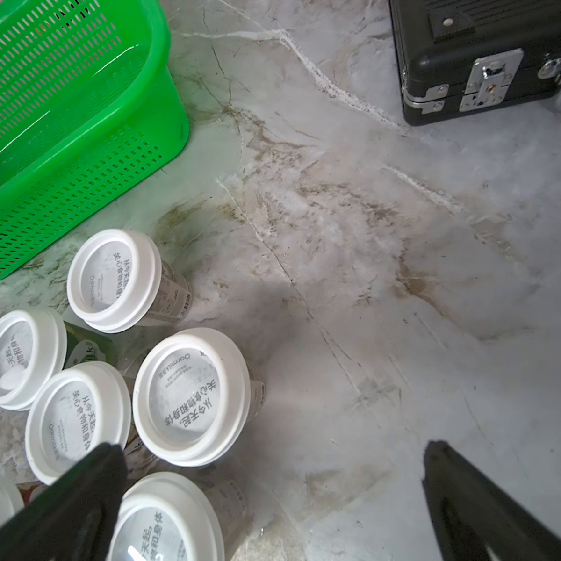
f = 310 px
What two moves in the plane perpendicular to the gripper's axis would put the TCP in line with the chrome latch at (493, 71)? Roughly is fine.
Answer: right by 14 centimetres / up by 11 centimetres
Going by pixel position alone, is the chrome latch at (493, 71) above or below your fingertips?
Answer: above
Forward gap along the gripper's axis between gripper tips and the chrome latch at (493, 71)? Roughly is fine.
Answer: 18 centimetres
